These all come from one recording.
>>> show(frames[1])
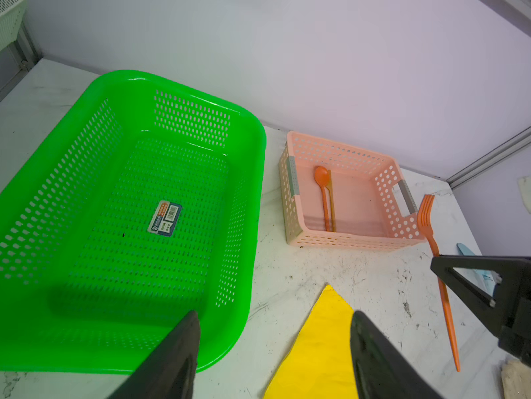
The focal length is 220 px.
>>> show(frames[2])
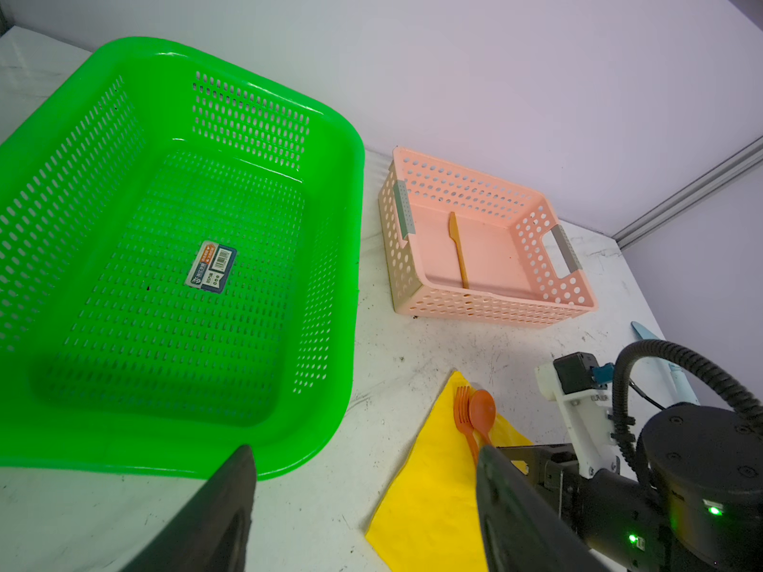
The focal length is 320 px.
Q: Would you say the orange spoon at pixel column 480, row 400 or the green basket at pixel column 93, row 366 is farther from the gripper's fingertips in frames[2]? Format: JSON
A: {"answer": "orange spoon"}
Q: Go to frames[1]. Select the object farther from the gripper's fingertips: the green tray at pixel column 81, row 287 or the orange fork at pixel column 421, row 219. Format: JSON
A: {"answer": "green tray"}
